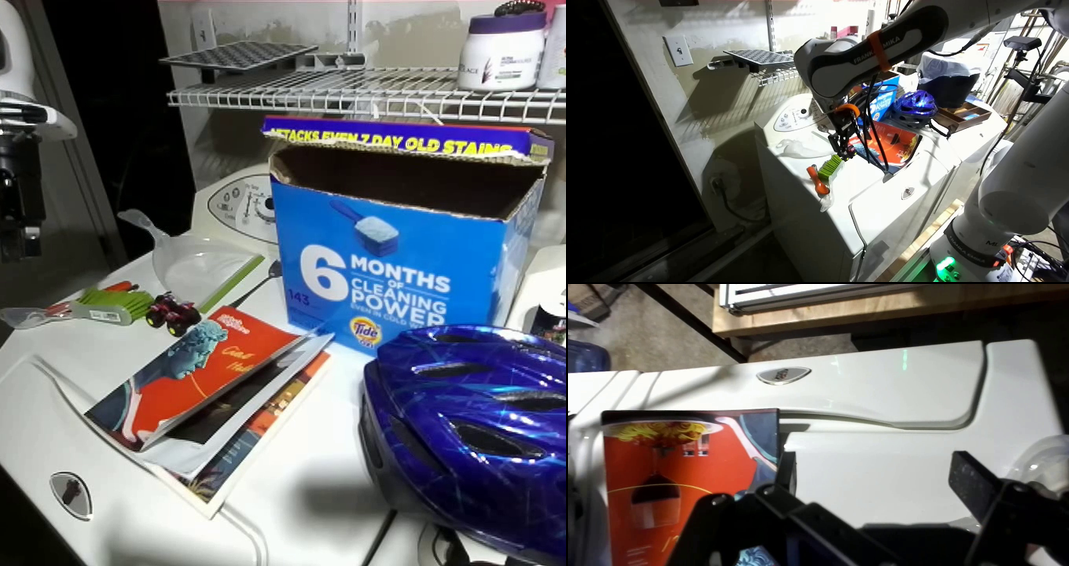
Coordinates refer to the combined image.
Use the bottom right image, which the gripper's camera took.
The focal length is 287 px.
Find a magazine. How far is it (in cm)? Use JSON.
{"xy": [697, 468], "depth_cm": 39.2}
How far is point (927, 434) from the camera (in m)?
0.335
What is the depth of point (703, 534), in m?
0.090
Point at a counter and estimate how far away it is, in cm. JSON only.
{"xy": [861, 452], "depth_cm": 35.1}
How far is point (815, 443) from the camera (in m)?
0.371
